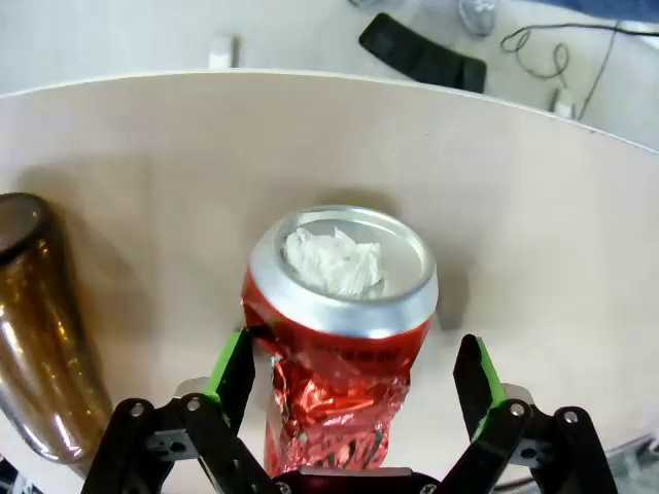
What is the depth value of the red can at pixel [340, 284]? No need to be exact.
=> 10 centimetres
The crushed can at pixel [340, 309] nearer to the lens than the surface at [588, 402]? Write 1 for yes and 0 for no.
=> 1
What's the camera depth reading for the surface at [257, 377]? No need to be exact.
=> 16 centimetres
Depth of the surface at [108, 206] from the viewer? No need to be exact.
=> 12 centimetres
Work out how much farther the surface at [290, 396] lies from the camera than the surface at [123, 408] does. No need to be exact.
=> 2 centimetres
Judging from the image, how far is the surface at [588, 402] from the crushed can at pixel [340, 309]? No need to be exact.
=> 23 centimetres
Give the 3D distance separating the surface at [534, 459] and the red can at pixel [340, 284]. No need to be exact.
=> 8 centimetres
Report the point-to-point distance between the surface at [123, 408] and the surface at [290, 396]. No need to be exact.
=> 5 centimetres
